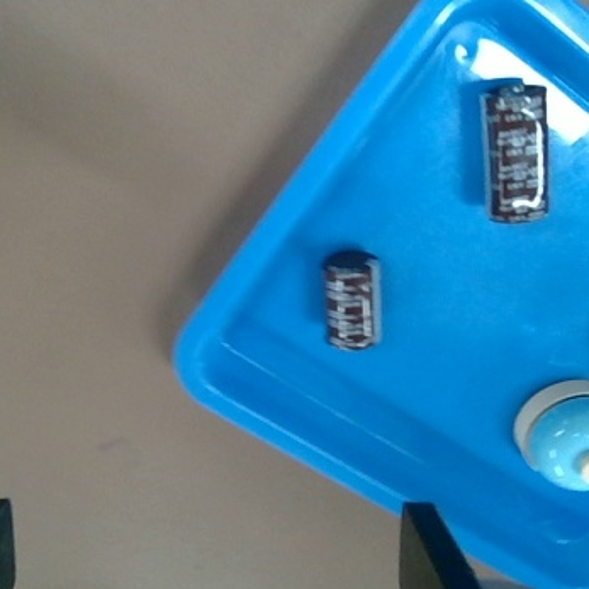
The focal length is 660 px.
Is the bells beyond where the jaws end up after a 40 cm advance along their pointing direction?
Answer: no
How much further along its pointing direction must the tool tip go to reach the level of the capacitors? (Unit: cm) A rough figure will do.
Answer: about 17 cm
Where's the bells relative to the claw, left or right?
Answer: right
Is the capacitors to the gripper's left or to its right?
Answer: right
